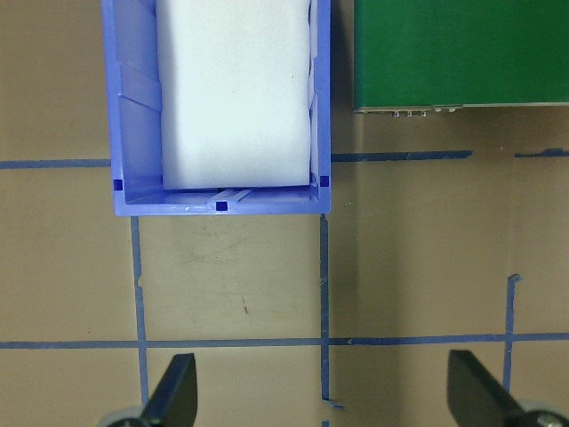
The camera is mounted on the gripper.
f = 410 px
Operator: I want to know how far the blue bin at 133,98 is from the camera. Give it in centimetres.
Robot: 39.9
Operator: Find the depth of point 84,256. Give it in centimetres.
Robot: 53.3
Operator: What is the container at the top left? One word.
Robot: Bin
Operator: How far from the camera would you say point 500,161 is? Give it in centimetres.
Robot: 50.4
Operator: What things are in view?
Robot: Blue-purple bin, white padding, green board, blue tape lines, gripper fingers
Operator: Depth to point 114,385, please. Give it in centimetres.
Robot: 55.5
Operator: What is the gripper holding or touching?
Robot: The gripper isn't holding or touching anything.
